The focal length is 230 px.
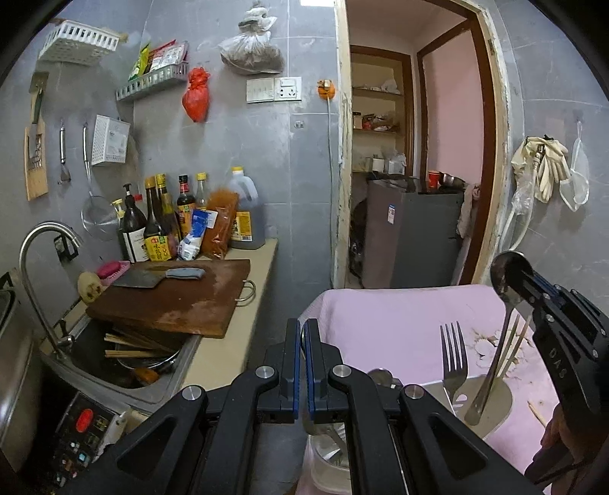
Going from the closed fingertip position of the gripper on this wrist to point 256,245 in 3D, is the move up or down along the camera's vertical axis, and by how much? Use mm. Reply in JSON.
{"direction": "up", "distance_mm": 95}

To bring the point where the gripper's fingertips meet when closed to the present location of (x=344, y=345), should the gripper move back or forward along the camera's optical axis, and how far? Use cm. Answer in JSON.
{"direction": "forward", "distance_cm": 23.6}

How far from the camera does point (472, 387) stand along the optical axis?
0.490ft

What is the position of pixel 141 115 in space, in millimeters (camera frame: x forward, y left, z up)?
(575, 586, 551)

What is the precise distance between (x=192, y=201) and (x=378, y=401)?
780mm

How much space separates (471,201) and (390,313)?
1.085m

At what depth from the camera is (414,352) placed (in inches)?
13.50

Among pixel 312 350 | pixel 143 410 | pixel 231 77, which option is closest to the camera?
pixel 312 350

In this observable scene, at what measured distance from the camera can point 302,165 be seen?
69.2 cm

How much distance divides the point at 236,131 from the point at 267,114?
11.0cm

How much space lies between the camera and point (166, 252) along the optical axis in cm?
60.0

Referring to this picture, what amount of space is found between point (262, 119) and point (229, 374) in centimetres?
68.8

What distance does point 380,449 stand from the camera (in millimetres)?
41

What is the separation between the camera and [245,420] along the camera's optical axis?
5.3 cm

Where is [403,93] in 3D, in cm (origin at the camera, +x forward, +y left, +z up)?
(149.1, -89.6, 150.4)

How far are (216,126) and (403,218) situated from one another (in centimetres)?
96.7

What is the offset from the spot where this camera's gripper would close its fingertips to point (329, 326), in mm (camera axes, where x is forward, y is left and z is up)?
(288, -52, -77)

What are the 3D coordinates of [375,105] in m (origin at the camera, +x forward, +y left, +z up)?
(1.674, -0.673, 1.440)

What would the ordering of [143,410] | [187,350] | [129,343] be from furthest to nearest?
[129,343], [187,350], [143,410]

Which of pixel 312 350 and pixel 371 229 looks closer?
pixel 312 350

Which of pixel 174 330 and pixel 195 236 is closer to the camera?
pixel 174 330

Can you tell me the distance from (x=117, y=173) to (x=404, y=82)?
85.49 inches

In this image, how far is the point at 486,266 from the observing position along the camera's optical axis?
0.846 metres

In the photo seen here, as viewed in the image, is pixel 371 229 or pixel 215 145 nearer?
pixel 215 145

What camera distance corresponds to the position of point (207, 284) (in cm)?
47.7

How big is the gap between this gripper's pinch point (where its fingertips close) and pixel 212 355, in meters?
0.273

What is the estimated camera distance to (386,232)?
1.298 metres
